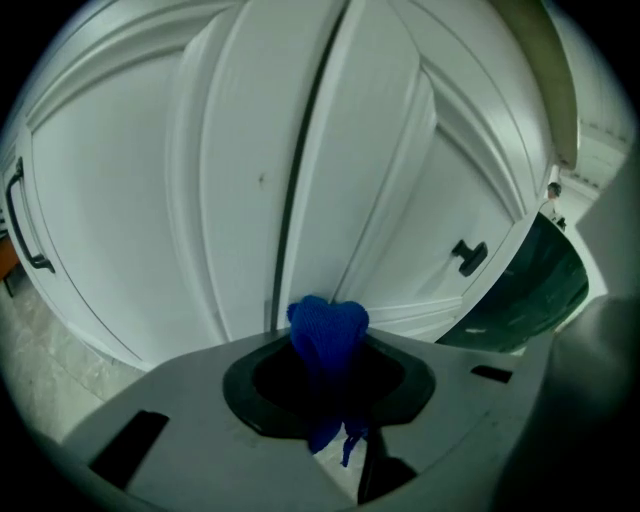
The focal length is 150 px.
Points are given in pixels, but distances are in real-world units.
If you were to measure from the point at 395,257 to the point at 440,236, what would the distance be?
0.039m

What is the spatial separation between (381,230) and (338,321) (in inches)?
2.18

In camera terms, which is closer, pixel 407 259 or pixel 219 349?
pixel 219 349

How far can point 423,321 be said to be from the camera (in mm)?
164

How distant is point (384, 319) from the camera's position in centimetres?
13.1

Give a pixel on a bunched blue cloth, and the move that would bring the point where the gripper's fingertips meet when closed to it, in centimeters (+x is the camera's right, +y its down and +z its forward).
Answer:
[327, 334], offset (-0.5, -1.0, -3.4)

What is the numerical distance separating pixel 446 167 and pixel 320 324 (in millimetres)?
110

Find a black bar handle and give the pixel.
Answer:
(13, 209)

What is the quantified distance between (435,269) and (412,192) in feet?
0.262

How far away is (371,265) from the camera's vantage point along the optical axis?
88 mm

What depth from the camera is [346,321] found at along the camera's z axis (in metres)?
0.081

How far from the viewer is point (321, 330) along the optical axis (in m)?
0.076

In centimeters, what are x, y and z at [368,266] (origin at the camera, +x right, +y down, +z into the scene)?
(2.8, 0.7, 8.8)

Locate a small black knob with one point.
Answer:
(468, 256)

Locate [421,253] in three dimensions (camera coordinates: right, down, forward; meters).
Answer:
(0.069, -0.001, 0.094)

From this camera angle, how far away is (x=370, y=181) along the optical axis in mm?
62

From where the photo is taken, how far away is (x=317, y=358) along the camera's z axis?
0.239 feet

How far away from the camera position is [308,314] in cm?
8.1

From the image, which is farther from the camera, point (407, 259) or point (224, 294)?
point (407, 259)

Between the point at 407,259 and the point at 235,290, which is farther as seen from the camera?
the point at 407,259
